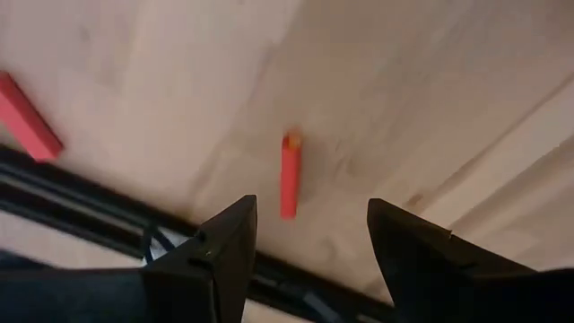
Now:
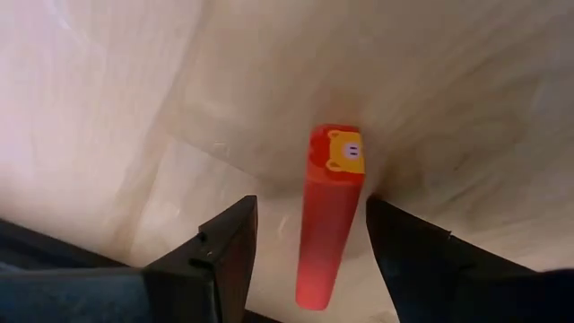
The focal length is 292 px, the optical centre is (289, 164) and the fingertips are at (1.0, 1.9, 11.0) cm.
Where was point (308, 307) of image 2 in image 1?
[285, 218]
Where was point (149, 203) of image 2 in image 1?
[207, 184]
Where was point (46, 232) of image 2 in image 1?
[135, 198]
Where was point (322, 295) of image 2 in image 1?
[291, 209]
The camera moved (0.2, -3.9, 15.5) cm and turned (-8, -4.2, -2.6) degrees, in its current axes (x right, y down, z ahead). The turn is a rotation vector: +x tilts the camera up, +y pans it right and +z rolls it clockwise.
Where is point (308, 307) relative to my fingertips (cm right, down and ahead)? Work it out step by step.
Match in image 1: (285, 218)
Lens distortion: small
Corrected for the turn = (285, 218) rotated by (8, 4.2, 2.6) degrees = (305, 177)
Parallax in y = 177 - 307 = -130 px
Pixels from centre = 177 - 164 = 13 px
Depth = (focal length * move down - pixels from centre * move ahead) / parallax = (292 * (-3.9) - 13 * 15.5) / (-130) = (-1138.8 - 201.5) / (-130) = -1340.3 / (-130) = 10.3 cm
Right of the camera = (x - centre x) * depth / focal length = (308 - 289) * 10.3 / 292 = 0.7 cm
Down from the camera = (y - centre y) * depth / focal length = (307 - 164) * 10.3 / 292 = 5.0 cm
From the fingertips = (right, down, depth) - fingertips = (0.7, 5.0, 10.3) - (1.0, 1.9, 11.0) = (-0.3, 3.1, -0.7) cm
Would the fingertips close on that exact spot? no
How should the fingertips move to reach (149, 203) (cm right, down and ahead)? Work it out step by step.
Match in image 1: (207, 184)
Lens distortion: small
Corrected for the turn = (207, 184) rotated by (8, 4.2, 2.6) degrees = (230, 140)
Parallax in x = 230 - 149 = 81 px
Pixels from centre = 230 - 289 = -59 px
Depth = (focal length * move right - pixels from centre * move ahead) / parallax = (292 * 0.2 - (-59) * 15.5) / 81 = (58.4 - (-914.5)) / 81 = 972.9 / 81 = 12.0 cm
Right of the camera = (x - centre x) * depth / focal length = (149 - 289) * 12.0 / 292 = -5.8 cm
Down from the camera = (y - centre y) * depth / focal length = (203 - 164) * 12.0 / 292 = 1.6 cm
From the fingertips = (right, down, depth) - fingertips = (-5.8, 1.6, 12.0) - (1.0, 1.9, 11.0) = (-6.8, -0.3, 1.0) cm
Would the fingertips close on that exact spot? no
